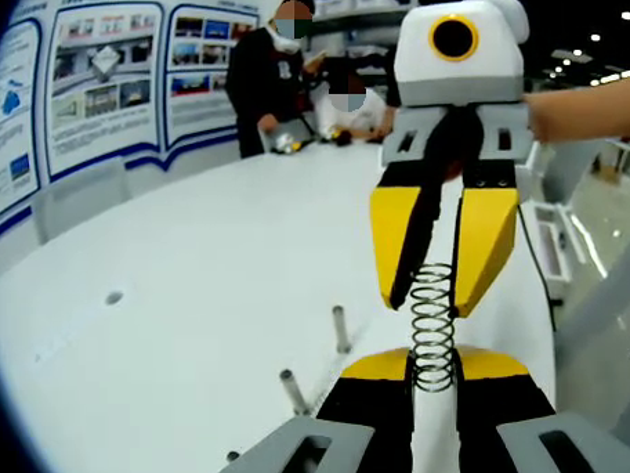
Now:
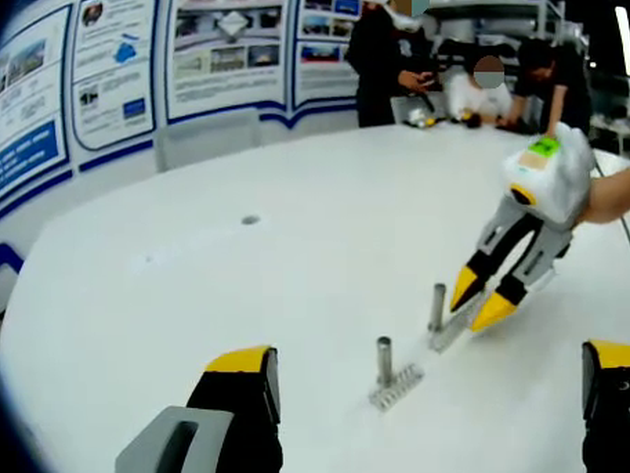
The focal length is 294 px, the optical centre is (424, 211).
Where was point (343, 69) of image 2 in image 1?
[213, 100]
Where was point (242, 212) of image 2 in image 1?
[106, 288]
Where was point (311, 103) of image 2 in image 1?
[183, 140]
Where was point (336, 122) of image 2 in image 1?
[209, 158]
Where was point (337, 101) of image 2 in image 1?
[209, 135]
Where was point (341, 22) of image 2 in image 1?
[211, 48]
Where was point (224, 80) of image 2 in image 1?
[99, 125]
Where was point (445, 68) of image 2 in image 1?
[315, 86]
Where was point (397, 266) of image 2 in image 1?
[254, 336]
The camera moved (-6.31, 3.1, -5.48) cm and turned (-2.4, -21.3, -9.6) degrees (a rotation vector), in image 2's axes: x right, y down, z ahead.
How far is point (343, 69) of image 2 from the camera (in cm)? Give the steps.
Match in image 1: (213, 100)
Lens distortion: too large to triangulate
Depth ≈ 227.2 cm
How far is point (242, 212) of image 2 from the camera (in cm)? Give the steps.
Match in image 1: (106, 288)
Lens distortion: too large to triangulate
Depth ≈ 48.5 cm
